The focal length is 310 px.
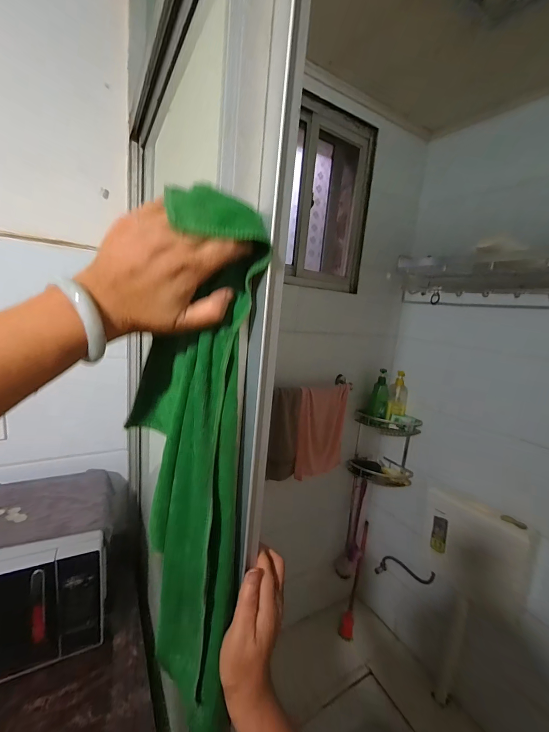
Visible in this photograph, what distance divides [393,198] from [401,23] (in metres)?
0.660

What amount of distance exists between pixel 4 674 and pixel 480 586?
1321mm

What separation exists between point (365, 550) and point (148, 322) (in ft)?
5.717

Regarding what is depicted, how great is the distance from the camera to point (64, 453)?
91.7 cm

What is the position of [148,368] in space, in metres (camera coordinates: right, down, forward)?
(-0.132, 0.002, 0.321)

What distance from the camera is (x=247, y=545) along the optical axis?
1.128 feet

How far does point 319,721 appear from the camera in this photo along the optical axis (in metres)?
1.202

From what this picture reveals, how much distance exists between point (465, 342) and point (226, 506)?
142.2 centimetres

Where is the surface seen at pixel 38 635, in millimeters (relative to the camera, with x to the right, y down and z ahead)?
(-437, 498, 569)

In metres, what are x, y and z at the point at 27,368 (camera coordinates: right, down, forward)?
(-0.177, 0.002, 0.220)

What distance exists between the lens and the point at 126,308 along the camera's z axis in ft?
0.829

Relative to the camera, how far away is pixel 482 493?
3.746 feet

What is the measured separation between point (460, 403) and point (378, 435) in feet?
1.282

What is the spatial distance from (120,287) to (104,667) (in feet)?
2.763

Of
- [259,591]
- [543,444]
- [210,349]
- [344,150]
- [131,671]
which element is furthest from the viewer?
[344,150]

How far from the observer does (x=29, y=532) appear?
2.104 feet

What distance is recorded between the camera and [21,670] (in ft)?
1.909

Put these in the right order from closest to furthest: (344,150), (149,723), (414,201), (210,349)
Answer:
(210,349)
(149,723)
(344,150)
(414,201)

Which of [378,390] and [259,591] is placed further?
[378,390]

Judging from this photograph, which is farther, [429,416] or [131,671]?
[429,416]

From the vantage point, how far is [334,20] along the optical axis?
912 millimetres

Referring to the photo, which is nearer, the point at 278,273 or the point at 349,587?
the point at 278,273

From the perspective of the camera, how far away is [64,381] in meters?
0.928
